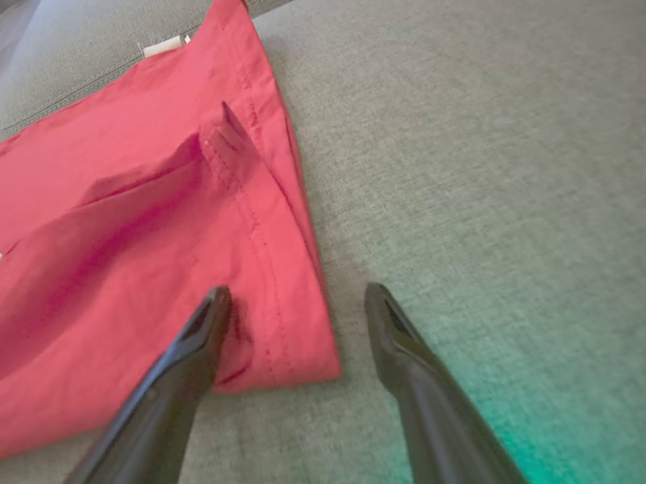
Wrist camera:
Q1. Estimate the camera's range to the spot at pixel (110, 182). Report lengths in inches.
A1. about 4.4 in

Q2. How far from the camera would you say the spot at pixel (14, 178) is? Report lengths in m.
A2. about 0.178 m

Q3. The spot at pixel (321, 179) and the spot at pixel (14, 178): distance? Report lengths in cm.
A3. about 18.9 cm

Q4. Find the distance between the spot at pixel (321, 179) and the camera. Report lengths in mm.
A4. about 126 mm

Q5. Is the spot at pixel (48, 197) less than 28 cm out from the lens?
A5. yes

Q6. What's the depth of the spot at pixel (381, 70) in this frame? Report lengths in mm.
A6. about 157 mm

